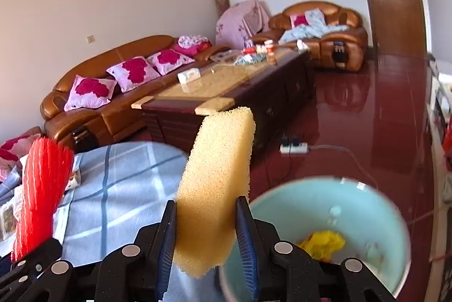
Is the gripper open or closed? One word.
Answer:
Closed
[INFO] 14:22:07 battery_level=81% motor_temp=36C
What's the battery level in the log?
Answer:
The battery level is 81%.
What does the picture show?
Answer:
A gripper holds a yellow sponge above a light blue bin in a living room with brown sofas, a wooden coffee table and a shiny dark red floor.
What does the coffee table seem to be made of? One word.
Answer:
Wood
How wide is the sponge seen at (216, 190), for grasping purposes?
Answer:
The width of the sponge seen at (216, 190) is 0.031 meters.
